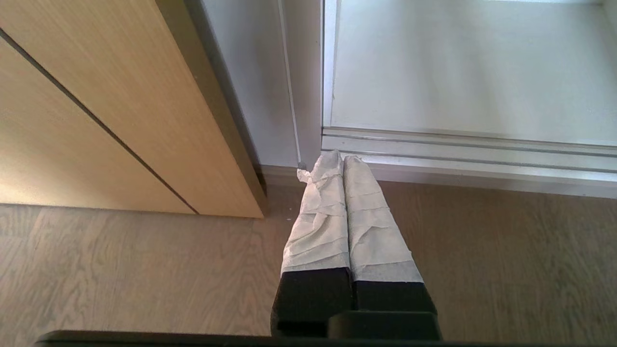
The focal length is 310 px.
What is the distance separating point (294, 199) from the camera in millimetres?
732

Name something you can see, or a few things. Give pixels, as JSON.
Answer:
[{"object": "tan wooden panel", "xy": [106, 111]}]
